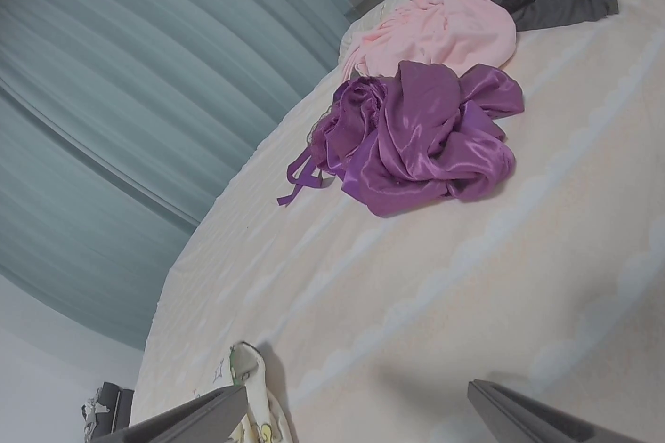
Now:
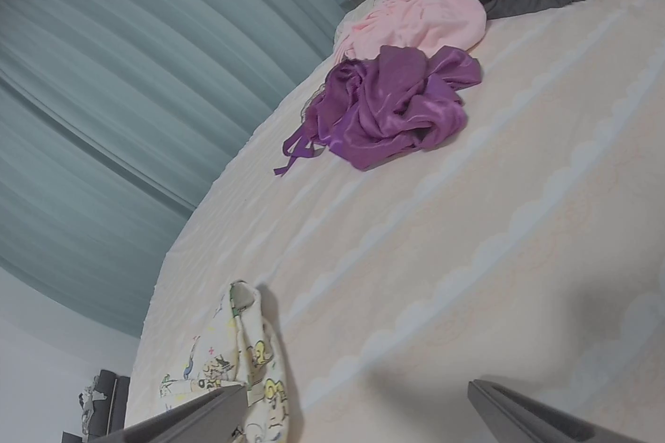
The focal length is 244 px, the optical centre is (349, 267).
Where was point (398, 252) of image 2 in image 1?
[433, 343]
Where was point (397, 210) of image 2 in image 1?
[430, 282]
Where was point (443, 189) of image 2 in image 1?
[491, 261]
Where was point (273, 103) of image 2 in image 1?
[277, 116]
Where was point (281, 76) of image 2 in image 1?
[286, 89]
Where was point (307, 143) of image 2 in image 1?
[314, 170]
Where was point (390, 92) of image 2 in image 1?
[419, 125]
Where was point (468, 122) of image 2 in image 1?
[517, 166]
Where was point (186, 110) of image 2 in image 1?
[189, 124]
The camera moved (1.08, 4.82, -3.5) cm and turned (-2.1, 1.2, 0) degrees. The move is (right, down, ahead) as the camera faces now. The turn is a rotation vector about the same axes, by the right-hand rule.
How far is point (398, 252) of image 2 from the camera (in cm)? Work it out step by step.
In image 1: (433, 343)
Lens distortion: small
Without the rotation = (433, 343) rotated by (2.1, -1.2, 0) degrees = (426, 333)
Shift in y = 333 − 252 = 81 px
Pixels from centre = 333 − 267 = 66 px
Depth = (focal length × move down − pixels from centre × move ahead) / shift = (244 × 4.82 − 66 × (-3.5)) / 81 = (1176.08 − (-231)) / 81 = 1407.08 / 81 = 17.4 cm
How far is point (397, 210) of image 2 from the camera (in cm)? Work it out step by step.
In image 1: (430, 282)
Lens distortion: small
Without the rotation = (430, 282) rotated by (2.1, -1.2, 0) degrees = (424, 273)
Shift in y = 273 − 210 = 63 px
Pixels from centre = 273 − 267 = 6 px
Depth = (focal length × move down − pixels from centre × move ahead) / shift = (244 × 4.82 − 6 × (-3.5)) / 63 = (1176.08 − (-21)) / 63 = 1197.08 / 63 = 19.0 cm
